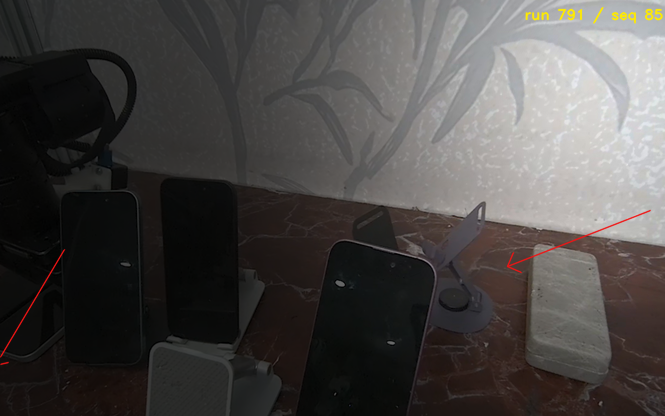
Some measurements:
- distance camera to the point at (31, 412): 34.8 cm
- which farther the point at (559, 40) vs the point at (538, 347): the point at (559, 40)
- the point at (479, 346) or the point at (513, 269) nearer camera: the point at (479, 346)
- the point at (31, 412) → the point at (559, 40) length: 67.6 cm
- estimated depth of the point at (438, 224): 59.1 cm
